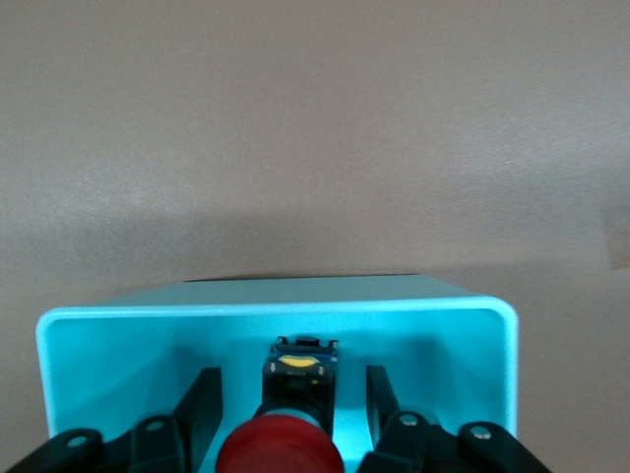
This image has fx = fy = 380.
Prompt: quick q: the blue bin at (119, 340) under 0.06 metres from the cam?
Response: nope

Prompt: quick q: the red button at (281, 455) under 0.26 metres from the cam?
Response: yep

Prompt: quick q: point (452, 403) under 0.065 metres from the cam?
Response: nope

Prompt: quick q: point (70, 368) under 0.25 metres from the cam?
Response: yep

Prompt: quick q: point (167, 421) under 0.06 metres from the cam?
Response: nope

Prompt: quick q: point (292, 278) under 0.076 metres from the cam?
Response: nope

